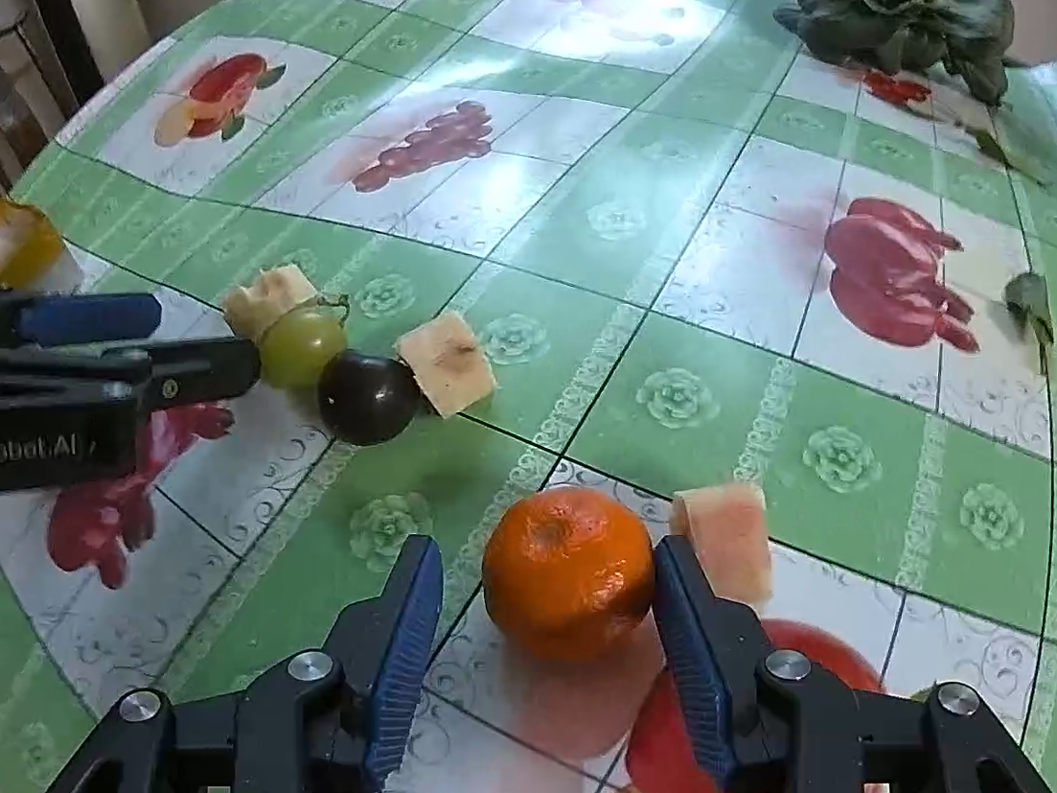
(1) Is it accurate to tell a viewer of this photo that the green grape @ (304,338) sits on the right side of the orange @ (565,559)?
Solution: no
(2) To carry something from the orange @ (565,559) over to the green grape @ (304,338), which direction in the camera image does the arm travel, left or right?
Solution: left
